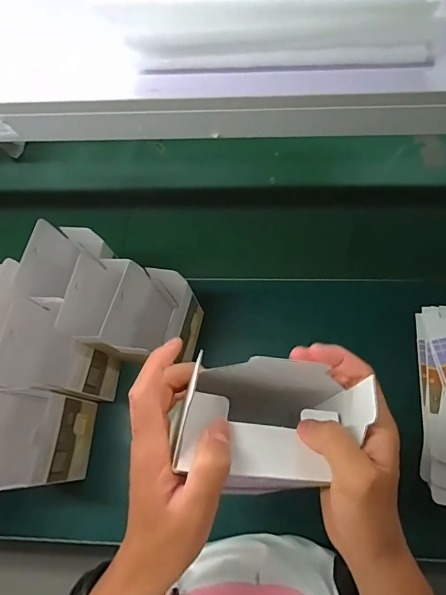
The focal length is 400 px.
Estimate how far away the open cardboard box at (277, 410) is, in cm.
28.7
